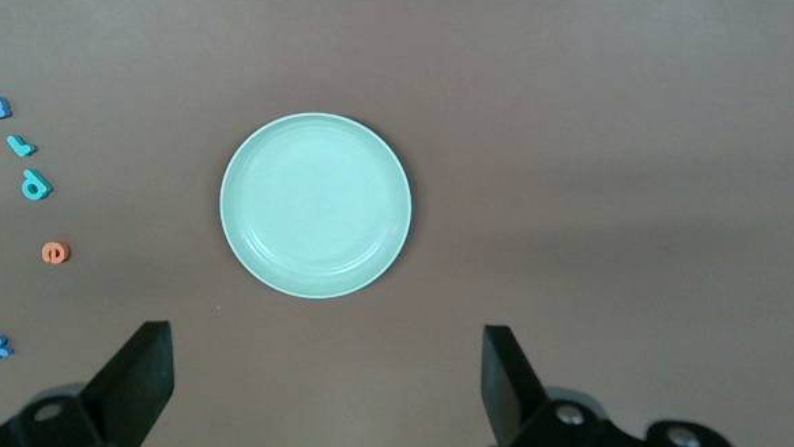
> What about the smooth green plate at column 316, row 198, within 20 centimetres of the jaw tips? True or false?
false
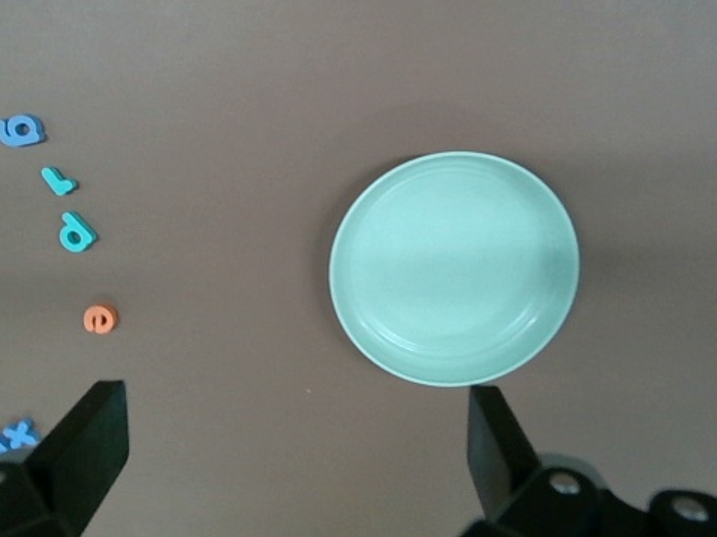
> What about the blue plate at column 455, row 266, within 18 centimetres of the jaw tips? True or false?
false
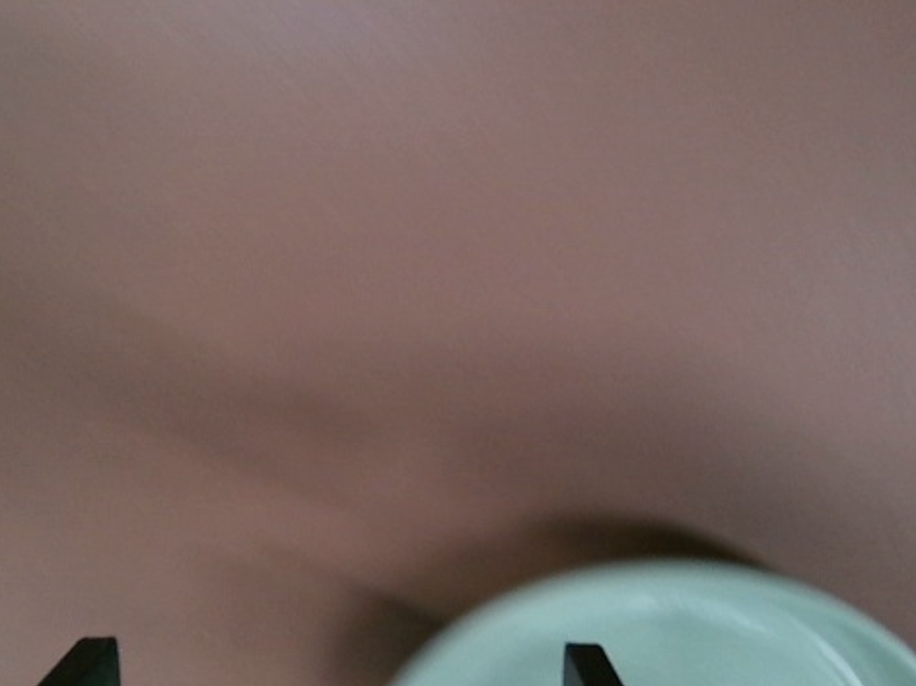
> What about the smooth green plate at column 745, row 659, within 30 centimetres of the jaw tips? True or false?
true
